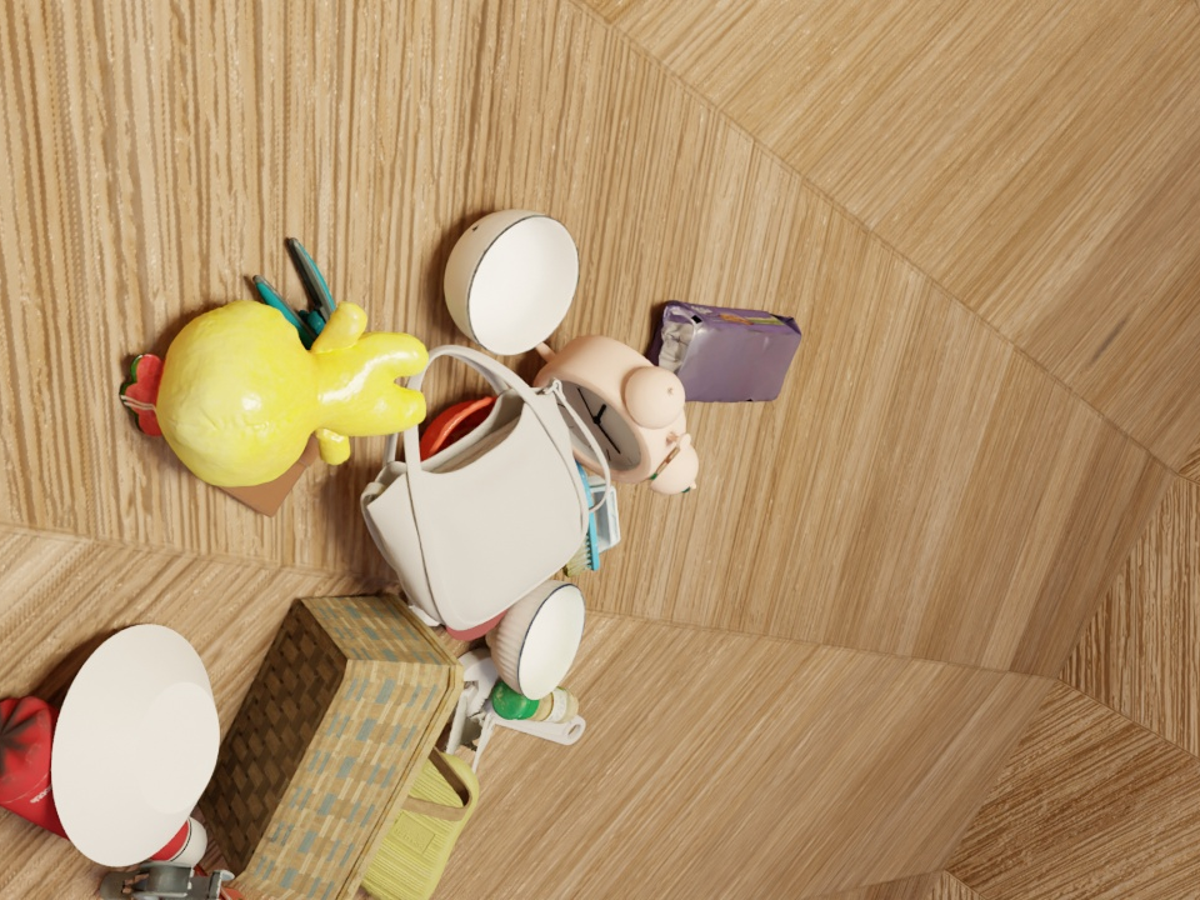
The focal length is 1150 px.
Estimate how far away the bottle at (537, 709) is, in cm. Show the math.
Edge pixels: (488, 699), (578, 708)
True span ≈ 9.3 cm
Span in the image = sqrt((578 - 488)^2 + (708 - 699)^2) = 90 px
Distance from the camera = focal length * true span / span in the image = 1150 * 9.3 / 90 = 118.8 cm
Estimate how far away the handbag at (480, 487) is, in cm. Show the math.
Edge pixels: (552, 384), (437, 624)
True span ≈ 21.4 cm
Span in the image = sqrt((552 - 437)^2 + (624 - 384)^2) = 266 px
Distance from the camera = focal length * true span / span in the image = 1150 * 21.4 / 266 = 92.5 cm
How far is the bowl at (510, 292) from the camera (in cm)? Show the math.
Edge pixels: (508, 209), (508, 356)
True span ≈ 11.6 cm
Span in the image = 356 - 209 = 147 px
Distance from the camera = focal length * true span / span in the image = 1150 * 11.6 / 147 = 90.7 cm
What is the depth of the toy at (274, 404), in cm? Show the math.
Edge pixels: (138, 414), (419, 340)
True span ≈ 20.0 cm
Span in the image = sqrt((419 - 138)^2 + (414 - 340)^2) = 291 px
Distance from the camera = focal length * true span / span in the image = 1150 * 20.0 / 291 = 79.0 cm
